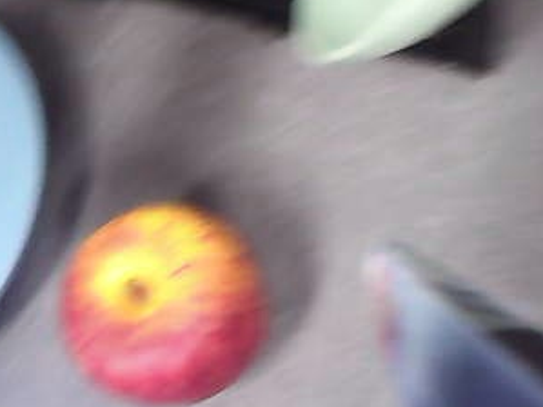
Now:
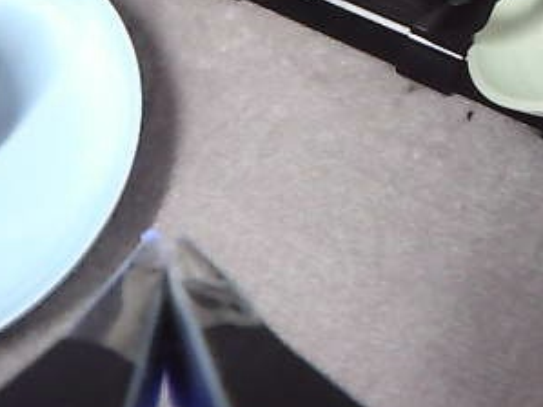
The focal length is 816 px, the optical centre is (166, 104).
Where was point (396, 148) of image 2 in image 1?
[269, 94]
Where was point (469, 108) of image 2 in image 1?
hidden
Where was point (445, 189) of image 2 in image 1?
[316, 122]
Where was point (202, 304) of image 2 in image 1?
on the gripper
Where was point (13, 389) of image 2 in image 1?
on the gripper
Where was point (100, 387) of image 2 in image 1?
on the gripper
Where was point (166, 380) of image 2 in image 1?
on the gripper
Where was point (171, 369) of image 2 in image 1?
on the gripper
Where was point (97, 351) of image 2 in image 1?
on the gripper
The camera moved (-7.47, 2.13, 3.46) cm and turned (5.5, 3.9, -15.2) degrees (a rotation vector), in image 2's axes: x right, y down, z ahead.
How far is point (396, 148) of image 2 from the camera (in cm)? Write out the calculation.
Same point in image 1: (269, 94)
Lens distortion: small
With the camera's turn undone = (269, 94) rotated by (-5.5, -3.9, 15.2) degrees = (203, 191)
Shift in x = 203 - 396 = -193 px
Pixels from centre = 203 - 166 = 37 px
Depth = (focal length × move right - pixels from centre × move ahead) / shift = (816 × (-7.47) - 37 × 3.46) / (-193) = (-6095.52 - 128.02) / (-193) = -6223.54 / (-193) = 32.2 cm
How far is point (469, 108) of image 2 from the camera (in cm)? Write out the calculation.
Same point in image 1: hidden, so can't triangulate
Depth by eye ≈ 32.7 cm
